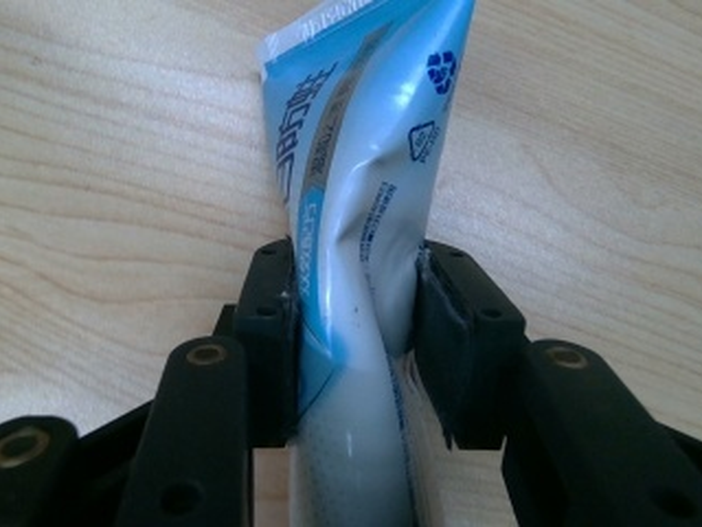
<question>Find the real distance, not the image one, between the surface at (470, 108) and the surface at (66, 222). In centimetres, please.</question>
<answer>10.5</answer>
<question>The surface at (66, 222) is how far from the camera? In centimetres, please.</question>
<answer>11.0</answer>
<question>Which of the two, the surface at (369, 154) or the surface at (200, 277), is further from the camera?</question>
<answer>surface at (200, 277)</answer>
